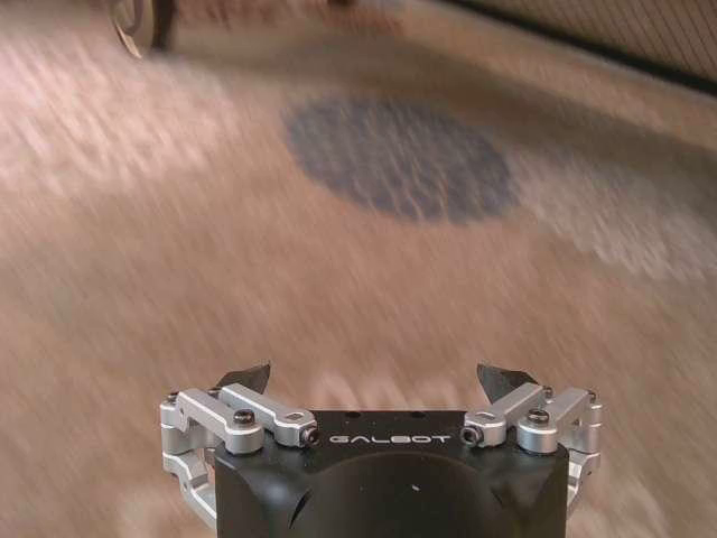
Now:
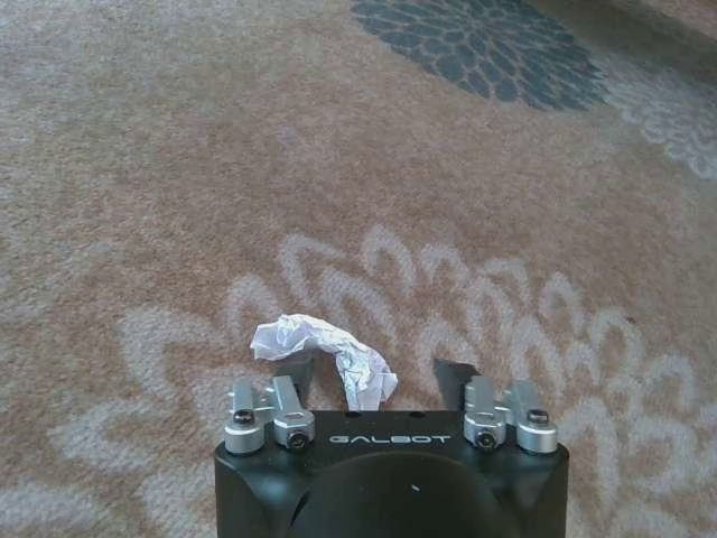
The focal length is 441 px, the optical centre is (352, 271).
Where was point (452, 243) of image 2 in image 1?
[391, 371]
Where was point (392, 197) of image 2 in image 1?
[337, 337]
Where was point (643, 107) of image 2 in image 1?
[554, 202]
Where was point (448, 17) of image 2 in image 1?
[379, 148]
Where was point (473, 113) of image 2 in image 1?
[404, 239]
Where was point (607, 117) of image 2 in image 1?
[524, 218]
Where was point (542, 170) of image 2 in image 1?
[467, 284]
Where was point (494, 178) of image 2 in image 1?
[425, 300]
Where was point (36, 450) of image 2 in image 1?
out of view
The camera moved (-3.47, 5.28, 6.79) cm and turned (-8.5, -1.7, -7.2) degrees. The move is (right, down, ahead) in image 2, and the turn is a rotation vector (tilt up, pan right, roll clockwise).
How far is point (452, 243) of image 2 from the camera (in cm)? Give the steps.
Match in image 1: (391, 371)
Lens distortion: small
With the camera's turn undone = (391, 371) rotated by (8.5, 1.7, 7.2) degrees = (395, 309)
Parallax in y = 309 - 243 = 66 px
Pixels from centre = 309 - 271 = 38 px
Depth = (focal length * move down - pixels from centre * move ahead) / parallax = (441 * 5.28 - 38 * 6.79) / 66 = (2328.48 - 258.02) / 66 = 2070.46 / 66 = 31.4 cm
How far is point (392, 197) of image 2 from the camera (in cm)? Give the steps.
Match in image 1: (337, 337)
Lens distortion: small
With the camera's turn undone = (337, 337) rotated by (8.5, 1.7, 7.2) degrees = (346, 270)
Parallax in y = 270 - 197 = 73 px
Pixels from centre = 270 - 271 = -1 px
Depth = (focal length * move down - pixels from centre * move ahead) / parallax = (441 * 5.28 - (-1) * 6.79) / 73 = (2328.48 - (-6.79)) / 73 = 2335.27 / 73 = 32.0 cm
